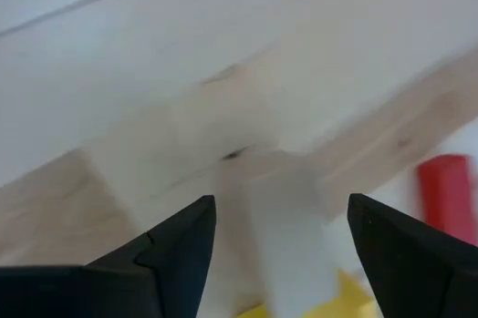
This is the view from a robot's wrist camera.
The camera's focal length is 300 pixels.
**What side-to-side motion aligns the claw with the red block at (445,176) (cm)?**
right by 9.1

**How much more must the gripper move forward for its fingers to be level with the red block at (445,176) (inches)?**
1.8

